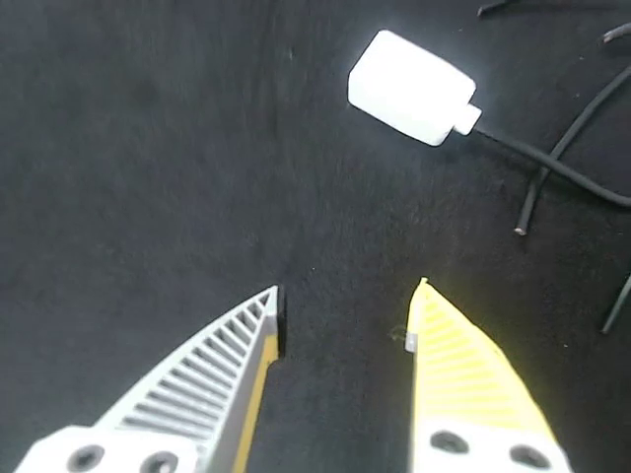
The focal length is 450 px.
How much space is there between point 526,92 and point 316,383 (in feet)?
0.528

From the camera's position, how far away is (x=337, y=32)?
220 millimetres

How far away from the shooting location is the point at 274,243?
0.649 ft

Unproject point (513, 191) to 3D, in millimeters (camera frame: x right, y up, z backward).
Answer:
(91, 17, -197)

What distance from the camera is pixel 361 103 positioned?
0.200 meters

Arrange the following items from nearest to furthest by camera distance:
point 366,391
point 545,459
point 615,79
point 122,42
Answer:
point 545,459
point 366,391
point 615,79
point 122,42

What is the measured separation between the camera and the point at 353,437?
179 mm

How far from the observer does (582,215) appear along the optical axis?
19.3 centimetres

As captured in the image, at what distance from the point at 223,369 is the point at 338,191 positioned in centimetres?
11.9

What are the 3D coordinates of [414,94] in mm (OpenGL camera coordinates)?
(46, 57, -187)

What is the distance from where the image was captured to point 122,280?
19.8 centimetres

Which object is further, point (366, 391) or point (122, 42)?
point (122, 42)

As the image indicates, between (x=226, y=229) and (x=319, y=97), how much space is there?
3.01 inches

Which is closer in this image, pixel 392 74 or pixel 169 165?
pixel 392 74

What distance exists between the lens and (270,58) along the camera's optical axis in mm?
219

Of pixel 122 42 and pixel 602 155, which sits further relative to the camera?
pixel 122 42

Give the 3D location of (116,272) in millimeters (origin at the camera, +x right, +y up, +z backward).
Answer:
(-83, -18, -199)

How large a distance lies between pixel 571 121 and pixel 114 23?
0.738 ft

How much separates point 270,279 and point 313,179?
1.92 inches

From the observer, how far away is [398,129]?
20.2cm

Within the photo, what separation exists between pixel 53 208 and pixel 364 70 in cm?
15.4

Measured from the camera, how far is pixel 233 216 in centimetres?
20.2

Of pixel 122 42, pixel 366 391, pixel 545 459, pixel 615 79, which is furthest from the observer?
pixel 122 42
